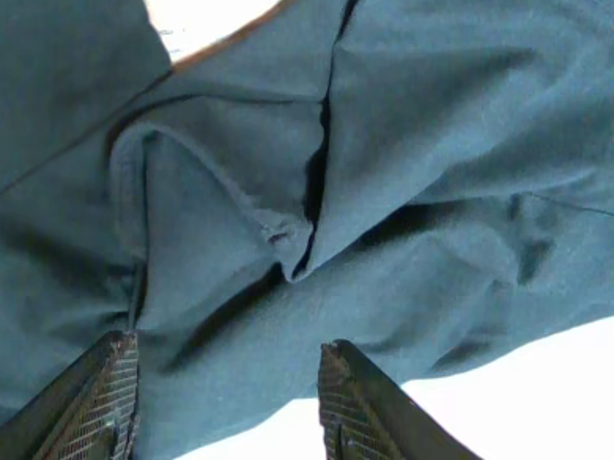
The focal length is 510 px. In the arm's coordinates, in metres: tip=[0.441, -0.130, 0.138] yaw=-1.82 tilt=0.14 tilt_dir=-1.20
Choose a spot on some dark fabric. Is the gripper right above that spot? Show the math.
Dark fabric: pixel (424, 181)
Where the gripper would land: (194, 142)
Error right in the picture ≈ 0.105 m
Error up in the picture ≈ -0.021 m
Picture right, in the arm's axes = (cos(yaw), sin(yaw)) = (cos(-1.82), sin(-1.82)) = (-0.247, -0.969)
Picture up, in the arm's axes = (-sin(yaw), cos(yaw)) = (0.969, -0.247)
Move = error right × picture right + error up × picture up = 0.105 × (-0.247, -0.969) + (-0.021) × (0.969, -0.247) = (-0.046, -0.097) m
Target = tip + move = (0.441, -0.130) + (-0.046, -0.097) = (0.395, -0.227) m
Distance to move = √((-0.046)² + (-0.097)²) = 0.107 m
Lined up (within 0.02 m)? 0.107 ≥ 0.02, so no
